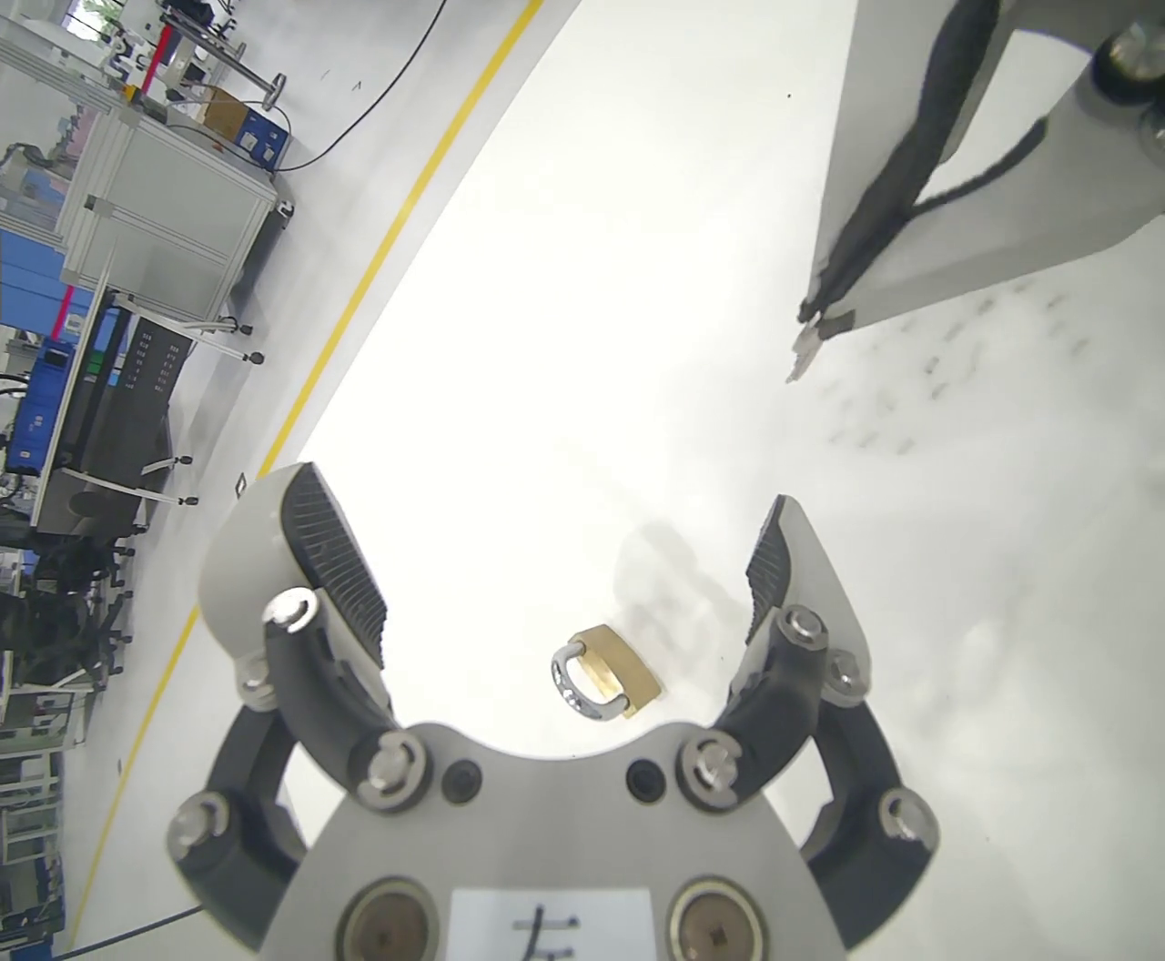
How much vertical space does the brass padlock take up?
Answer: 3.6 cm
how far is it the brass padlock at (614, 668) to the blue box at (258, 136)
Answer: 391.4 cm
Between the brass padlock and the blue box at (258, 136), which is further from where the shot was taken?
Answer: the blue box
